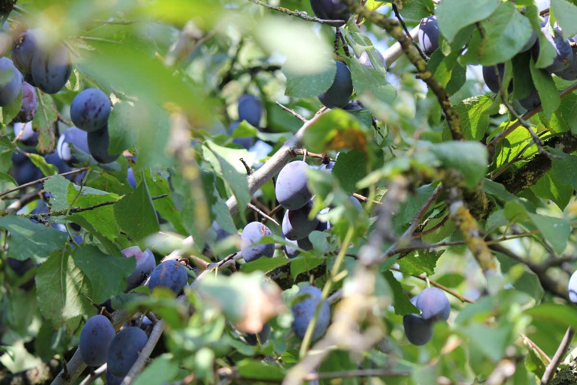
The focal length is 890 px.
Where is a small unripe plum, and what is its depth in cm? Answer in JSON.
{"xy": [309, 312], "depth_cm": 59.5}
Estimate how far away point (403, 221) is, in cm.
76.4
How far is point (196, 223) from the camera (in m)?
0.633
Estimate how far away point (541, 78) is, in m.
0.707
